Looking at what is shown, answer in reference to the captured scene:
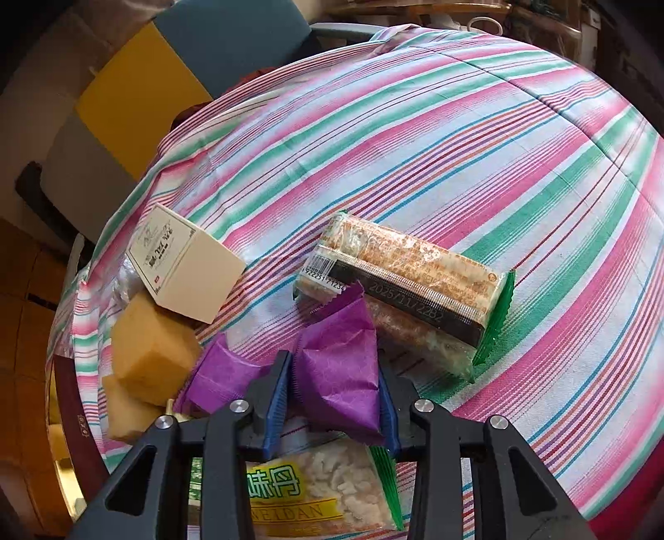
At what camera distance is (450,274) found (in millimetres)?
96

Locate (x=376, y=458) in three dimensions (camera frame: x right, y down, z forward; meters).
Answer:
(0.020, 0.074, 0.092)

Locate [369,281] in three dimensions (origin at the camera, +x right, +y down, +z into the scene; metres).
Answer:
(0.016, -0.002, 0.108)

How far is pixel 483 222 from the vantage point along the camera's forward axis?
116 millimetres

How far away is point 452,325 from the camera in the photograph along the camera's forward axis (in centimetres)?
9.0

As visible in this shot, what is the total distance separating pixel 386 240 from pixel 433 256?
0.022 metres

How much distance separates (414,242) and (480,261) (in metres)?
0.038

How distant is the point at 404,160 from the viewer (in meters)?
0.149

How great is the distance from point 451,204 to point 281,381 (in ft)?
0.406

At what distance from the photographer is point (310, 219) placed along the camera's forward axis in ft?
0.525

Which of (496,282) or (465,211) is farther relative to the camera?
(465,211)

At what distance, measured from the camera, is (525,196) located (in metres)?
0.109

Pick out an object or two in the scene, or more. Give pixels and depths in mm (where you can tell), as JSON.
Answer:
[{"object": "purple packet", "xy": [337, 374], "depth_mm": 84}, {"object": "cream box", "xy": [187, 269]}]

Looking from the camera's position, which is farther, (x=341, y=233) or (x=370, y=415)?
(x=341, y=233)

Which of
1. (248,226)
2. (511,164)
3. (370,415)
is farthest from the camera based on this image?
(248,226)

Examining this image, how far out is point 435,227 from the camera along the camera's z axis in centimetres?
12.6

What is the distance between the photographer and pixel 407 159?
0.148 m
